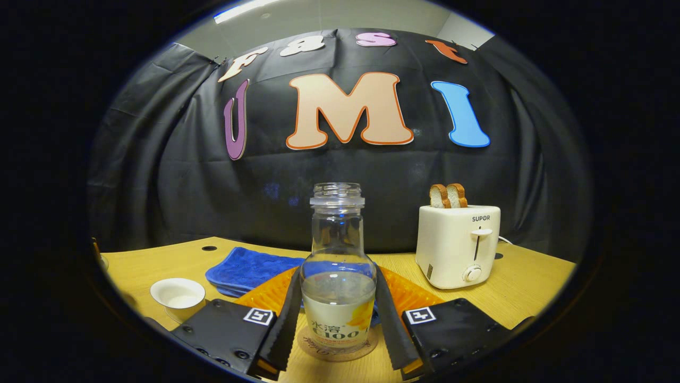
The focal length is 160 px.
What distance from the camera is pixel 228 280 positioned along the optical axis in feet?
0.68

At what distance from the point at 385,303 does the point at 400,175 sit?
1.289 ft

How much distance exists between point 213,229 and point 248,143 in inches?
17.40

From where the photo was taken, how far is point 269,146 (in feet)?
1.48

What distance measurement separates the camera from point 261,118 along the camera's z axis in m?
0.43

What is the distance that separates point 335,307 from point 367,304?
2.6 centimetres

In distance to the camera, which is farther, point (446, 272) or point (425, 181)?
point (425, 181)

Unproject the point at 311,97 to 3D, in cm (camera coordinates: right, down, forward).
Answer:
(-9.4, -38.7, 39.0)

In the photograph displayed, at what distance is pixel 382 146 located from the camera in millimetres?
406

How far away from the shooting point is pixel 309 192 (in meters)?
0.46

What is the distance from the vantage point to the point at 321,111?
1.320ft

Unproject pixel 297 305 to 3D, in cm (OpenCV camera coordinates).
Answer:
(-3.2, 8.7, 9.4)

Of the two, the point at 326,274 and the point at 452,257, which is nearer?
the point at 326,274

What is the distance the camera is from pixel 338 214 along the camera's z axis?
106 mm

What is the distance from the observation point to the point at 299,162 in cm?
45.0

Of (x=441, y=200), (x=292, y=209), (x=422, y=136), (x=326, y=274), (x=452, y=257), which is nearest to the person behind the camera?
(x=326, y=274)

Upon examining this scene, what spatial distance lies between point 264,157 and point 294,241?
12.89 inches

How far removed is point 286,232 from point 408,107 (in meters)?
0.60

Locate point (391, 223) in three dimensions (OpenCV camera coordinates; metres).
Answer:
(0.147, 0.061, 0.443)

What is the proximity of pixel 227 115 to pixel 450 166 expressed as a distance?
32.95 inches

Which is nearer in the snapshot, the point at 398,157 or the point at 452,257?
the point at 452,257

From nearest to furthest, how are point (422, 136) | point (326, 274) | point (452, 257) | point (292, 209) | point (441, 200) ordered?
point (326, 274) → point (452, 257) → point (441, 200) → point (422, 136) → point (292, 209)

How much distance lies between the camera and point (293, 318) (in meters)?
0.07
